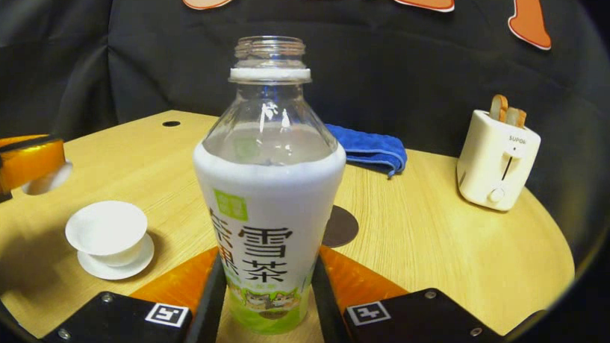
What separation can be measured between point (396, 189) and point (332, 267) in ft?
0.99

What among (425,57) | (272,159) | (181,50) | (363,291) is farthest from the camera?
(181,50)

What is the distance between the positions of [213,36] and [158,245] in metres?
0.58

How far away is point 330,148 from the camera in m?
0.09

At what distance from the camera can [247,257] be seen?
3.69 inches

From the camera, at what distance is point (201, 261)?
122 millimetres

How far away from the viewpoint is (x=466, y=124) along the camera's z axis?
466mm

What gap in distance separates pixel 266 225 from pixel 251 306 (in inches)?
3.22

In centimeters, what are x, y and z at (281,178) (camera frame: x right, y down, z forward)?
(-0.7, 0.3, 7.3)

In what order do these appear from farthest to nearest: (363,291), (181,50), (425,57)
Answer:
(181,50), (425,57), (363,291)

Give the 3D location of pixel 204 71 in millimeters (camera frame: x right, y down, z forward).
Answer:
(-279, -318, 580)

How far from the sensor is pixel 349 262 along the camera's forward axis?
5.05 inches

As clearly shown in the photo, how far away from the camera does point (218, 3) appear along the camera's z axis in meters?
0.45

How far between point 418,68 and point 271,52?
0.48 m

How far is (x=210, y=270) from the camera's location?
0.11 meters

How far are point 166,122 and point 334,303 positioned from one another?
2.209ft

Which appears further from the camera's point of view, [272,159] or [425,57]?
[425,57]

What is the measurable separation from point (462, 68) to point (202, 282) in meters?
0.58

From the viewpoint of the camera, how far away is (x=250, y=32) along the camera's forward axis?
480 mm

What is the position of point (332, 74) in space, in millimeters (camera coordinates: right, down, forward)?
(69, -245, 498)

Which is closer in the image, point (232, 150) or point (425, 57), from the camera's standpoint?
point (232, 150)

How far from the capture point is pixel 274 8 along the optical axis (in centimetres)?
43.4

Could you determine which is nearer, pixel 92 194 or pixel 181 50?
pixel 92 194
